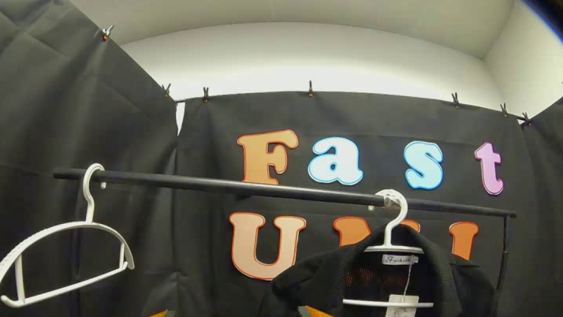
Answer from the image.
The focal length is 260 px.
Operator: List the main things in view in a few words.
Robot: Rail, white hangers, dark garment, colorful letters, black backdrop, clips
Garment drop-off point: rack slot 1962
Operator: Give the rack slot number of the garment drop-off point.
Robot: The garment drop-off point is rack slot 1962.
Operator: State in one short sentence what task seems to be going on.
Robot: Clothes seem to be getting hung on or taken off a rail.
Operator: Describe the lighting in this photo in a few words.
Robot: Bright at the top, darker below
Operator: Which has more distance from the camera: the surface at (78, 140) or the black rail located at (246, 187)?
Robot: The surface at (78, 140).
